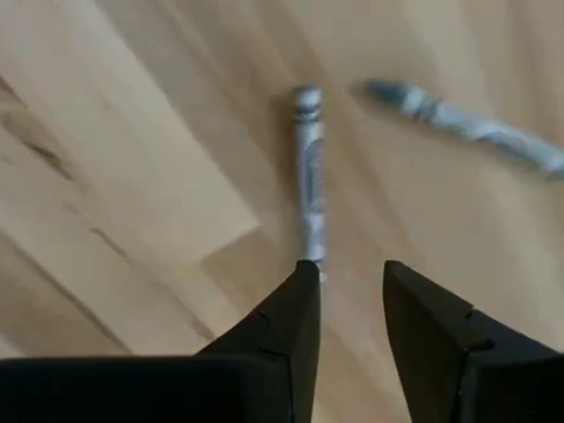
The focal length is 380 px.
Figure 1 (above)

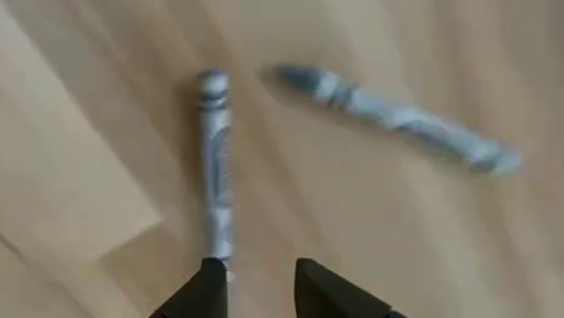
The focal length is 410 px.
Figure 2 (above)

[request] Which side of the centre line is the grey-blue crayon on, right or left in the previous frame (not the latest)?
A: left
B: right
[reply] B
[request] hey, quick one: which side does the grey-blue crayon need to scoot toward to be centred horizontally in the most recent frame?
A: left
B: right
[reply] A
